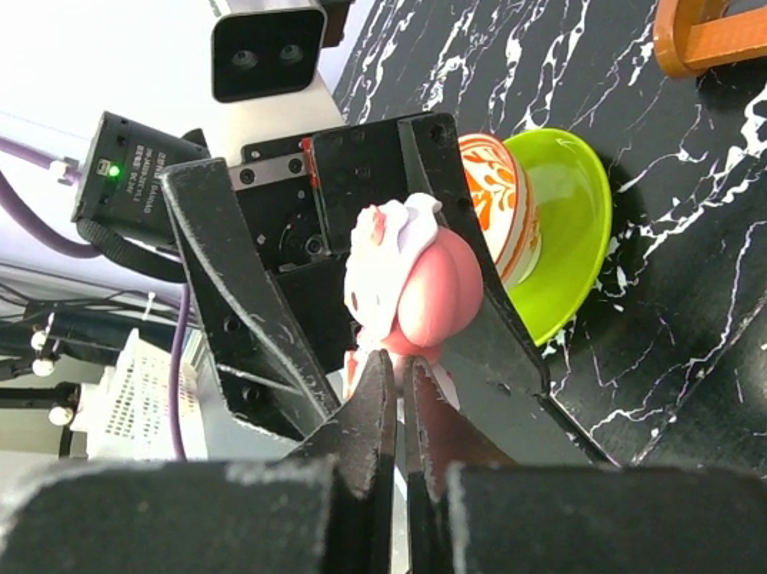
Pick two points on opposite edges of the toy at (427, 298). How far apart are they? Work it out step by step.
Real size ≈ 3.6 cm
Edges: (345, 292), (481, 302)
Size in the image = sqrt((481 - 345)^2 + (302 - 292)^2) = 136 px
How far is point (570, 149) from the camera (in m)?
0.33
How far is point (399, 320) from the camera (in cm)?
13.6
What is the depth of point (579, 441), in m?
0.30
